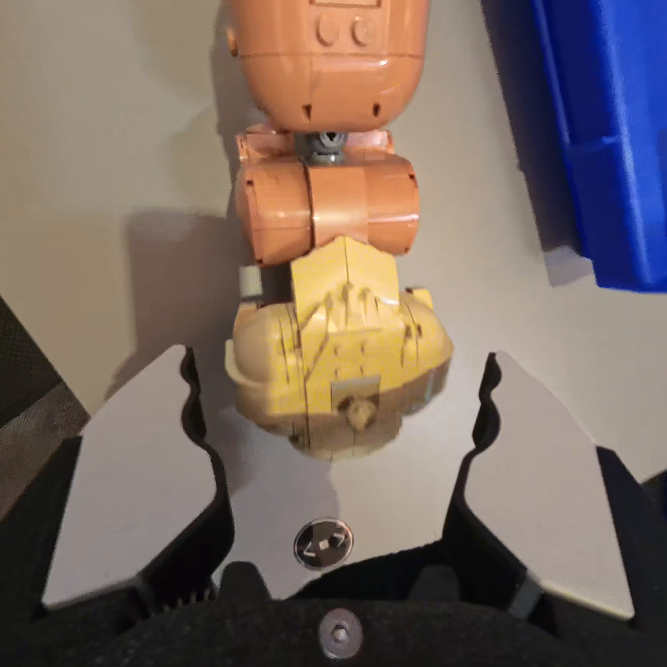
Q: Find the distance between point (540, 33) and the camera. (in inches) Digits only.
A: 6.5
Q: Who's closer to the camera, point (168, 270) or point (633, 322)?
A: point (168, 270)
Q: At what distance from the camera does point (138, 209) appear (inches)? Digits only.
A: 6.8
Q: What's the depth to point (117, 64) (inches)? Digits only.
A: 6.5
Q: i need the depth for point (67, 336)
(in inches) Digits only.
A: 6.9
Q: What is the distance between the camera and point (178, 151) (inches)? Digits only.
A: 6.8
Q: Measure how far point (138, 209) and point (633, 322) are from each other. (in inches) Digits only.
A: 10.7
